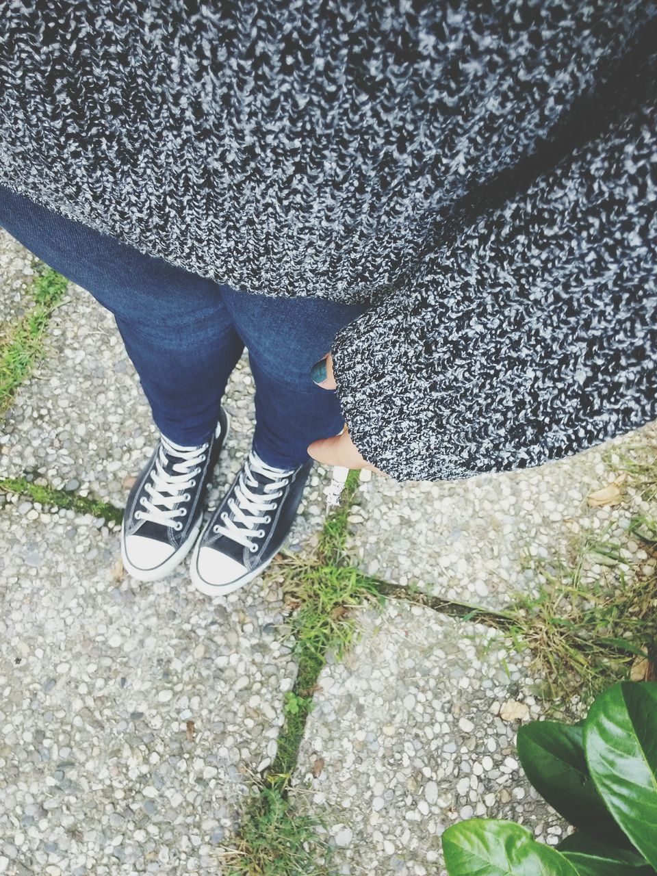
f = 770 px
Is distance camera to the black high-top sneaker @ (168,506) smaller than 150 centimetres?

Yes

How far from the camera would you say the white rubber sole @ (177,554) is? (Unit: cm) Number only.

101.4

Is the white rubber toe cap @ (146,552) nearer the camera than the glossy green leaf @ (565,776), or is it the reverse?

glossy green leaf

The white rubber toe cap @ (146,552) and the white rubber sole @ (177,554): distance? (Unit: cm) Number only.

4.2

